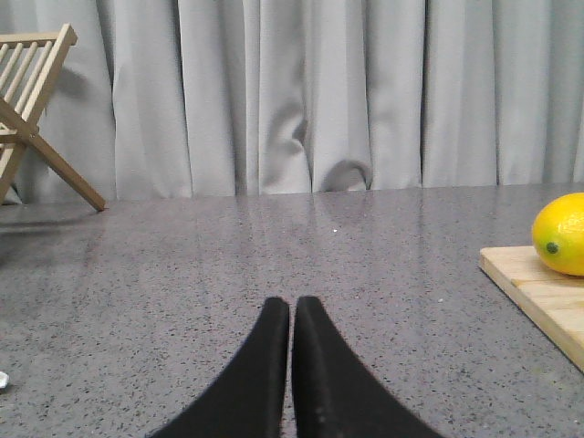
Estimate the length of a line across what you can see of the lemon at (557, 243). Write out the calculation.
Physical size ≈ 5.7 cm
Edge pixels: (557, 198), (557, 271)
Size in pixels = 271 - 198 = 73 px
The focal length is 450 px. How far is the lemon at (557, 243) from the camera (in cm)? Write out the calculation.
Distance from the camera = focal length * physical size / size in pixels = 450 * 5.7 / 73 = 35.1 cm
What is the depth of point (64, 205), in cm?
73.5
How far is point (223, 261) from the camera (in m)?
0.465
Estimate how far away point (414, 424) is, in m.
0.065
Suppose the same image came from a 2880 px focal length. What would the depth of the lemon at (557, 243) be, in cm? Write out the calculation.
Distance from the camera = focal length * physical size / size in pixels = 2880 * 5.7 / 73 = 224.9 cm
